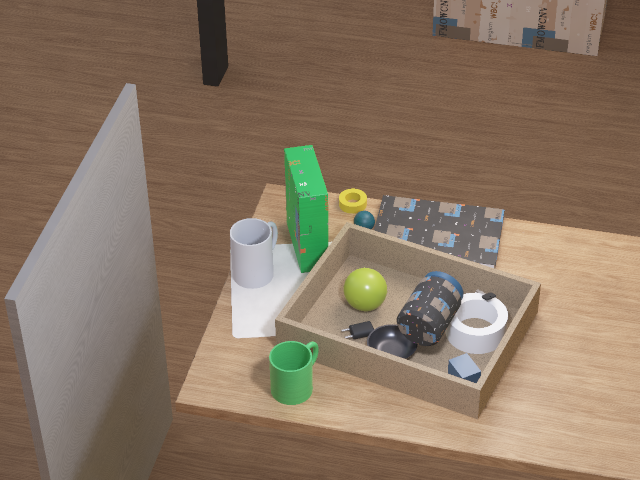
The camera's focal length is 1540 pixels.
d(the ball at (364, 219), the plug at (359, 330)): 30 centimeters
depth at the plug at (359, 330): 284 centimeters
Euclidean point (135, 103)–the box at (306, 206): 49 centimeters
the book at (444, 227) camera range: 305 centimeters
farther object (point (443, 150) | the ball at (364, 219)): point (443, 150)
